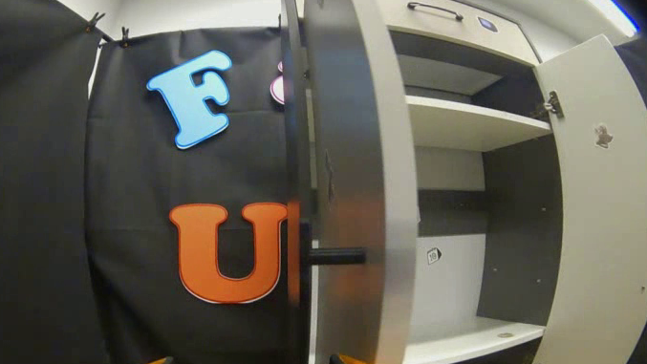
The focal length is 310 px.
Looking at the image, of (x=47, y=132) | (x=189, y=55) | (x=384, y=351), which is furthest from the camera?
(x=189, y=55)

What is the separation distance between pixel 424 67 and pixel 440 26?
0.149m

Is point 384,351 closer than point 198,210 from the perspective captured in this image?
Yes

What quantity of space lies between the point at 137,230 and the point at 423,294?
2.261 ft

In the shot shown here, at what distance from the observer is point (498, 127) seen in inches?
17.50

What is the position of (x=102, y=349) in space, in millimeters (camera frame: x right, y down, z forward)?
(-592, 510, 553)

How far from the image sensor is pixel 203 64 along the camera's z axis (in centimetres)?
72.5

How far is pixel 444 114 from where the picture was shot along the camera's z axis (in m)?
0.400

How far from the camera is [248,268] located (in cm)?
67.3

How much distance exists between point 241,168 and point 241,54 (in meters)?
0.374

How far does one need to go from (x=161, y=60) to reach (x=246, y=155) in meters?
0.413

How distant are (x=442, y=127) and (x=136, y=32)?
0.894 meters

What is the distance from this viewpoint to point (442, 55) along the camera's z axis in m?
0.464

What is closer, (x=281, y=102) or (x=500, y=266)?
(x=500, y=266)

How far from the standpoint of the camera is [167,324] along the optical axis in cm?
60.8

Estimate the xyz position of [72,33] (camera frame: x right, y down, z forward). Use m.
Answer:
(-0.659, -0.543, 0.559)

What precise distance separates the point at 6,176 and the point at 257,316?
0.719 metres

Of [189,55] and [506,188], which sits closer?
[506,188]

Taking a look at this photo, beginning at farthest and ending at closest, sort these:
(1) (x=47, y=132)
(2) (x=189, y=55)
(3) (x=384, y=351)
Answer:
(2) (x=189, y=55), (1) (x=47, y=132), (3) (x=384, y=351)

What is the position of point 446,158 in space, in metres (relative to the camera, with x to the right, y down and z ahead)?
(0.275, -0.068, 0.643)

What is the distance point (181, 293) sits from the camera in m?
0.630

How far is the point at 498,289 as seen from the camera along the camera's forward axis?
0.551 meters

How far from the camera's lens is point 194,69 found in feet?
2.357
